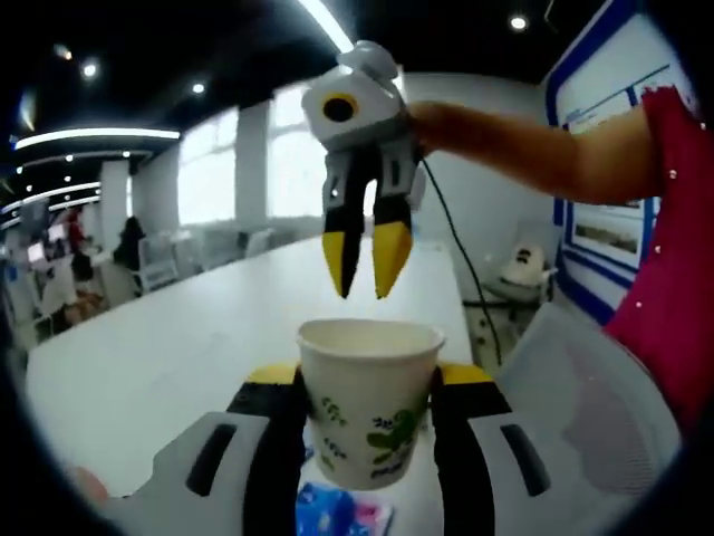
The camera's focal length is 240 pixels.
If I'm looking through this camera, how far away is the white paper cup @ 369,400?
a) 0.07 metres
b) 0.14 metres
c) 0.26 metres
a
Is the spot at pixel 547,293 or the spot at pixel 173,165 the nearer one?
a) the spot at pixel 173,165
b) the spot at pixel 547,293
b
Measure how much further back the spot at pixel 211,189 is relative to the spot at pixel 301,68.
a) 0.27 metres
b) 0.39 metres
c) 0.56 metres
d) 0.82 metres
d
